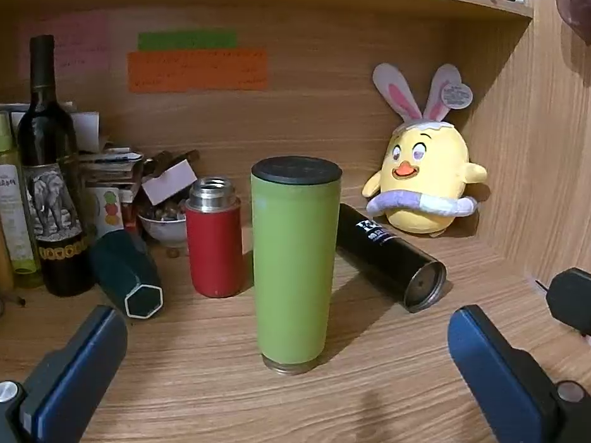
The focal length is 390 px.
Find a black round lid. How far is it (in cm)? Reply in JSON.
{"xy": [282, 168], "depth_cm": 27.2}
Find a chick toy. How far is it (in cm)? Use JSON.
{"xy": [423, 176], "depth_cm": 54.1}
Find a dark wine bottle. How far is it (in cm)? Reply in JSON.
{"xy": [47, 142], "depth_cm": 34.4}
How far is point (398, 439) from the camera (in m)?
0.25
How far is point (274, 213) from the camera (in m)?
0.26
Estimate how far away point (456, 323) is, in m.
0.10
